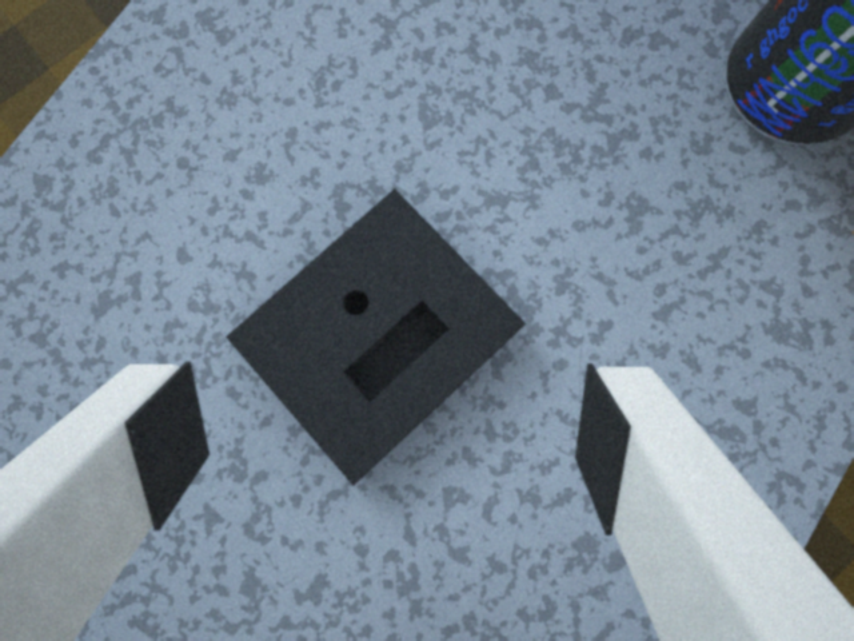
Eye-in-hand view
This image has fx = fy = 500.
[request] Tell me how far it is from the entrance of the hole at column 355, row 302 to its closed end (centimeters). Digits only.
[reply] 1.0
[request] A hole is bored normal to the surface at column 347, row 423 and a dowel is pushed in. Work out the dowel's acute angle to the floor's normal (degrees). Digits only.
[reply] 0
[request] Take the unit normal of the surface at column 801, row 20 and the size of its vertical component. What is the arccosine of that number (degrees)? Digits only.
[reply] 90
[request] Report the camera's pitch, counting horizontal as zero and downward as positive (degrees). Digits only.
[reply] 81
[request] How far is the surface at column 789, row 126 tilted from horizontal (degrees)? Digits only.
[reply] 90
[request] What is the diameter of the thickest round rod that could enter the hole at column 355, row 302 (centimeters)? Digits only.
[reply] 0.9
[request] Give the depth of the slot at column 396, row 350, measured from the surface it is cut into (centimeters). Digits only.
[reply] 0.8
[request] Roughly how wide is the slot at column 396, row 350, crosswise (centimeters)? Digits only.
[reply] 1.3
